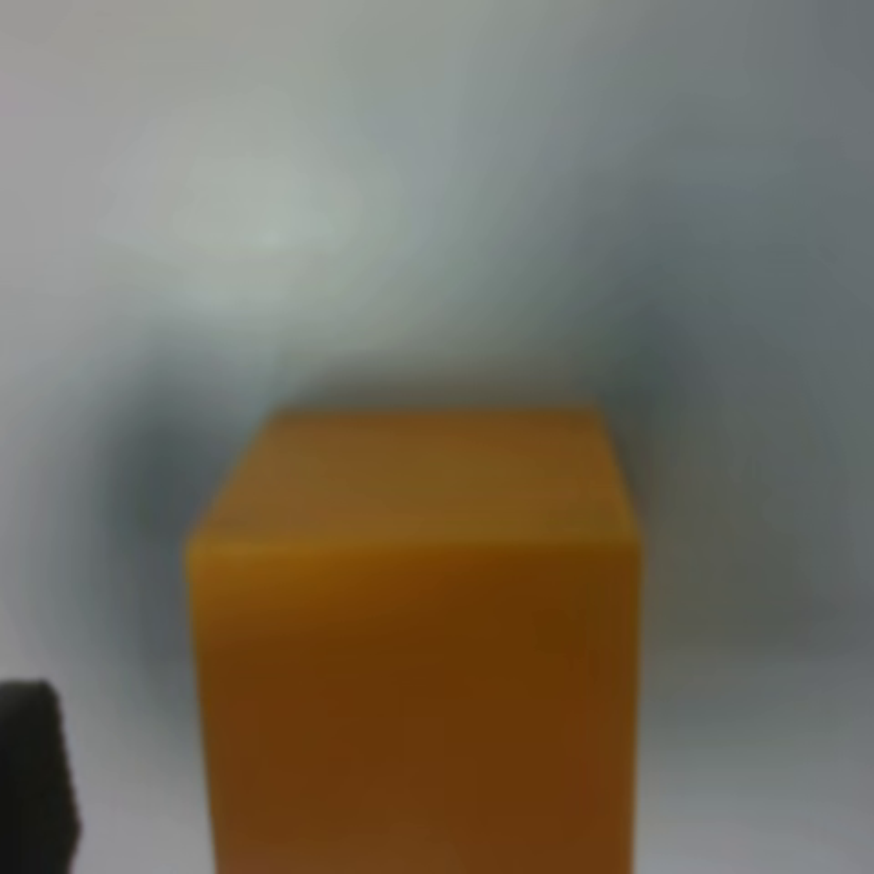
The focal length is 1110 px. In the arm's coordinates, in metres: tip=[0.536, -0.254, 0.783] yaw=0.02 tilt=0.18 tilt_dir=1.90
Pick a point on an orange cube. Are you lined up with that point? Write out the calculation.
Orange cube: pixel (417, 603)
Spot straight below the gripper: (471, 714)
Gap right in the picture: about -0.006 m
Gap up in the picture: about 0.015 m
Picture right, in the arm's axes = (cos(yaw), sin(yaw)) = (cos(0.02), sin(0.02)) = (1.000, 0.020)
Picture up, in the arm's axes = (-sin(yaw), cos(yaw)) = (-0.020, 1.000)
Move = gap right * picture right + gap up * picture up = -0.006 * (1.000, 0.020) + 0.015 * (-0.020, 1.000) = (-0.006, 0.015) m
Target = tip + move = (0.536, -0.254) + (-0.006, 0.015) = (0.530, -0.239) m
Length of the move = sqrt((-0.006)^2 + 0.015^2) = 0.016 m
Lined up (within 0.02 m)? 0.016 < 0.02, so yes
